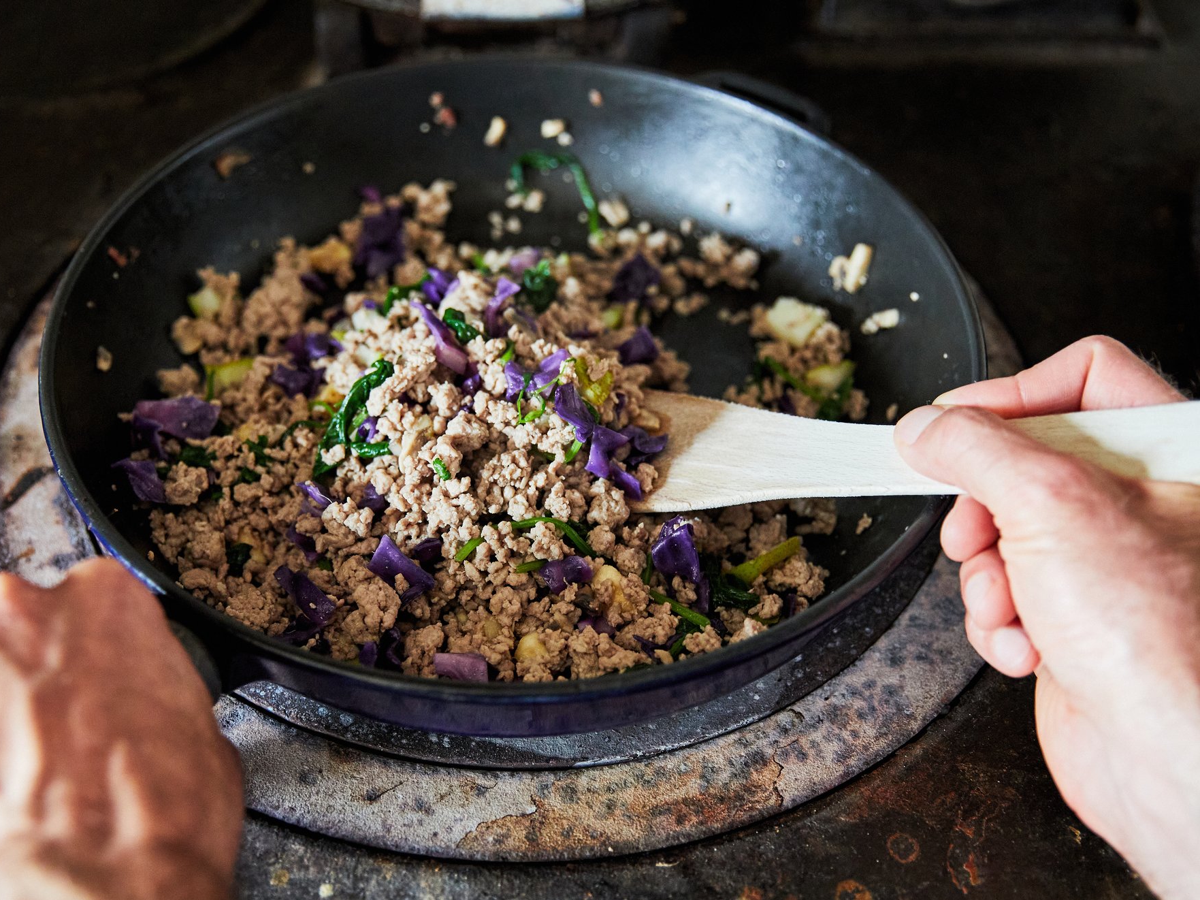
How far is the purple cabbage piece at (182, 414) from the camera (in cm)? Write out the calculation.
Edges: (138, 402), (214, 425)
Real size ≈ 2.9 cm
Size in pixels = √((214 - 138)² + (425 - 402)²) = 79 px
Focal length ≈ 1270 px
Distance = focal length × real size / size in pixels = 1270 × 2.9 / 79 = 46.6 cm
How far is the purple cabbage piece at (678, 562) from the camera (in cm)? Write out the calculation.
Edges: (674, 517), (702, 614)
Real size ≈ 3.4 cm
Size in pixels = √((702 - 674)² + (614 - 517)²) = 101 px
Distance = focal length × real size / size in pixels = 1270 × 3.4 / 101 = 42.8 cm
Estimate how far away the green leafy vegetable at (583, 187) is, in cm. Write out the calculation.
Edges: (511, 167), (600, 215)
Real size ≈ 4.4 cm
Size in pixels = √((600 - 511)² + (215 - 167)²) = 101 px
Distance = focal length × real size / size in pixels = 1270 × 4.4 / 101 = 55.3 cm
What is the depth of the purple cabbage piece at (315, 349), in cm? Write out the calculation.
Edges: (293, 360), (334, 338)
Real size ≈ 1.8 cm
Size in pixels = √((334 - 293)² + (360 - 338)²) = 47 px
Distance = focal length × real size / size in pixels = 1270 × 1.8 / 47 = 48.6 cm
